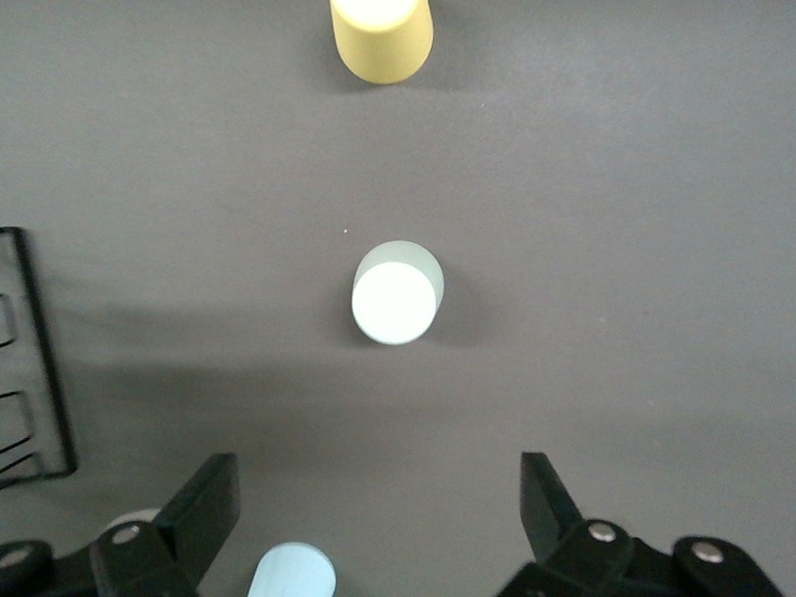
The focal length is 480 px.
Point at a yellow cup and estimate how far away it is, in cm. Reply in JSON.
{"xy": [382, 36], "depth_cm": 30.8}
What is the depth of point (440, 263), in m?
0.403
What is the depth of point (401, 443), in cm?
43.1
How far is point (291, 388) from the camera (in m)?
0.425
